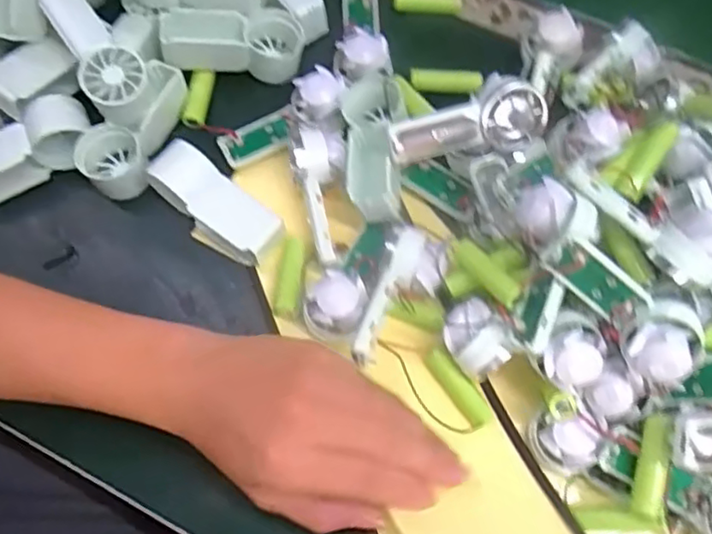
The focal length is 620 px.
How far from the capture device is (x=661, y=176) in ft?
1.215

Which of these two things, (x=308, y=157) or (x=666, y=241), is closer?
(x=666, y=241)

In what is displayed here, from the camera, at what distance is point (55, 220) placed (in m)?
0.423

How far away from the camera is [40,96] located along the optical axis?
1.324 ft

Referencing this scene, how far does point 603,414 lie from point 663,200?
0.411 ft

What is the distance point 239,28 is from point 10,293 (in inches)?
8.82

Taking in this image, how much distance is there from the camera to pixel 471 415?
13.93 inches

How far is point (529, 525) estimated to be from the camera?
0.311 metres

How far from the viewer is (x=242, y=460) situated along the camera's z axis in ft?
0.938

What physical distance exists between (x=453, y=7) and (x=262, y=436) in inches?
13.51

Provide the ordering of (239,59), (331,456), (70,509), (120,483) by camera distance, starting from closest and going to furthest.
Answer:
1. (331,456)
2. (120,483)
3. (239,59)
4. (70,509)

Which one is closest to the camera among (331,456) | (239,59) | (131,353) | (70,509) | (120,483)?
(331,456)

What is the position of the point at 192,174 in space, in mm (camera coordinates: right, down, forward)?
(-102, -58, 393)

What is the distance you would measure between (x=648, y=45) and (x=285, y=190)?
0.268 m

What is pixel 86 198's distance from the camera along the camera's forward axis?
0.430 meters

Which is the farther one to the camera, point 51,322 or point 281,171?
point 281,171

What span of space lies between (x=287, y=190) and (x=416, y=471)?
8.61 inches

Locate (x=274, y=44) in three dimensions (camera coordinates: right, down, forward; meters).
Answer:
(-0.060, -0.164, 0.459)

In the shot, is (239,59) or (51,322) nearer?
(51,322)

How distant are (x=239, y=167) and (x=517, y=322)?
214 millimetres

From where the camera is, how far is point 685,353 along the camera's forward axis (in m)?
0.299

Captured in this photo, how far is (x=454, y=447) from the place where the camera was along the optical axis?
333 millimetres

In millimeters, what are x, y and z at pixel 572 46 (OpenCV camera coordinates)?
(150, -152, 426)
